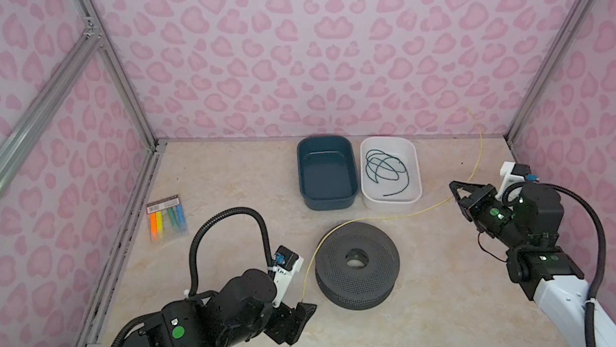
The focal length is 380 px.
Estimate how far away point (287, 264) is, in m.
0.609
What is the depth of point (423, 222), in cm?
103.4
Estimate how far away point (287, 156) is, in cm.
119.2
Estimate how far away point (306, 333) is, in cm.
85.0
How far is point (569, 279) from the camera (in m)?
0.551
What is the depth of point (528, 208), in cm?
60.2
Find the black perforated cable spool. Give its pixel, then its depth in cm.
(362, 278), 86.0 cm
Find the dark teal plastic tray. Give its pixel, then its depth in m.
(328, 163), 1.171 m
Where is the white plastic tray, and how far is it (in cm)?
(390, 176), 112.4 cm
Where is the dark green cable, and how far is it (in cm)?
(406, 167), 115.2 cm
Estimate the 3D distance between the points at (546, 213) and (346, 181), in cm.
59.6
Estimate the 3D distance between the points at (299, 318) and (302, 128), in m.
0.727
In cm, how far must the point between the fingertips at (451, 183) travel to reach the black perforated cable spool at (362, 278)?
29.1
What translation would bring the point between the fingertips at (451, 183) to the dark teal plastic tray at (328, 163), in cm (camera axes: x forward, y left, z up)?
37.1, 24.5, 4.9
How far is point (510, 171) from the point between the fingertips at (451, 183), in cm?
11.5
